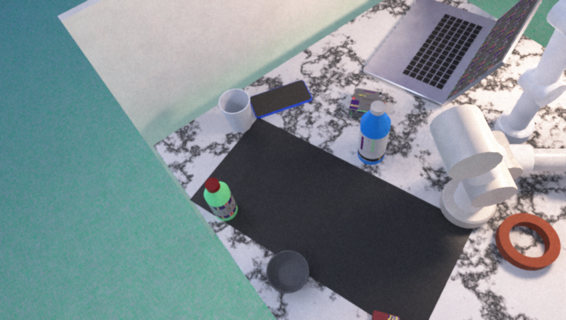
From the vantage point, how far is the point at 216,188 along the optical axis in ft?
2.827

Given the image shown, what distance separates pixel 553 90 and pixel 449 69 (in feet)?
1.039

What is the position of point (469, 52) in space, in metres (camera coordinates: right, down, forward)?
(0.506, -0.292, 1.134)

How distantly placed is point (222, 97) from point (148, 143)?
0.299 m

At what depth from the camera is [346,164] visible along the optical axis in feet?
3.317

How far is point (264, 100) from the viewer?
3.696 feet

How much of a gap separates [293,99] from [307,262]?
1.445 ft

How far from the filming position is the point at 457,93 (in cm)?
100.2

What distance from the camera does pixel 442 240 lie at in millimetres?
893

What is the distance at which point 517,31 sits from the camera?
91.2cm

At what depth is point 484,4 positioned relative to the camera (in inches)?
93.77

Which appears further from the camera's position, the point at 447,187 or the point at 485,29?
the point at 485,29

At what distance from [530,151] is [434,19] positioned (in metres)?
0.524

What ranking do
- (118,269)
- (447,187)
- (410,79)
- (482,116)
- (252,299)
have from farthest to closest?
(118,269) → (252,299) → (410,79) → (447,187) → (482,116)

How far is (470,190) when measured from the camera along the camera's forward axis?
0.789 meters

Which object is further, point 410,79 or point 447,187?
point 410,79

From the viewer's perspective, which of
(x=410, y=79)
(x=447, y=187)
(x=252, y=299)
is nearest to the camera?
(x=447, y=187)

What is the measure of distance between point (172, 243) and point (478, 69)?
55.05 inches

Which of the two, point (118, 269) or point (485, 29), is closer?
point (485, 29)

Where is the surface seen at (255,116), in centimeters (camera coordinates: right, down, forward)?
(-7.3, -11.6, 110.9)

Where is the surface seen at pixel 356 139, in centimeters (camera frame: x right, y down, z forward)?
(18.4, -5.2, 104.5)

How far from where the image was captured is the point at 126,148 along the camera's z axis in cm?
212.2

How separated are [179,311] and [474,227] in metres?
1.235
